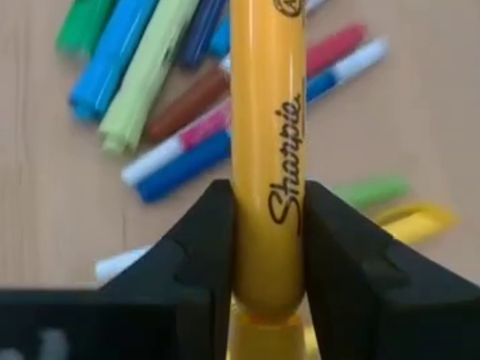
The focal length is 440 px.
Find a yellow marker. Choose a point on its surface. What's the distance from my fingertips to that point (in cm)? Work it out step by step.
Where the fingertips would meet: at (269, 212), depth: about 10.9 cm
Yellow marker: at (265, 55), depth: about 9.6 cm
Forward = object depth - fingertip depth = 9.6 - 10.9 = -1.3 cm
Right of the fingertips: about -0.2 cm
Down from the fingertips: about -3.7 cm
Total distance = sqrt(forward^2 + right^2 + down^2) = sqrt((-1.3)^2 + (-0.2)^2 + (-3.7)^2) = 3.9 cm
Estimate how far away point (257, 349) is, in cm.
9.2
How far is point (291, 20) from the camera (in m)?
0.097
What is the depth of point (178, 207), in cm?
19.2
